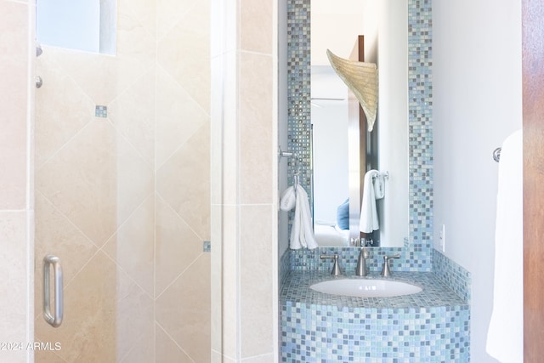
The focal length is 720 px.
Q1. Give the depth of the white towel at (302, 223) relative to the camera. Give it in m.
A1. About 2.741 m from the camera.

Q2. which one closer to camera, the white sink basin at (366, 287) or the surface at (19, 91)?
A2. The surface at (19, 91) is nearer.

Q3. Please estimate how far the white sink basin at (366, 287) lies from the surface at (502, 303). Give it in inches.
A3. About 39.6 in apart.

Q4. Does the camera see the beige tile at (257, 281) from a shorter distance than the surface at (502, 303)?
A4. no

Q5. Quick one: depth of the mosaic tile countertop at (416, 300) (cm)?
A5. About 246.2 cm from the camera.

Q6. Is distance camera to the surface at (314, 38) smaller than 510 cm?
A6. yes

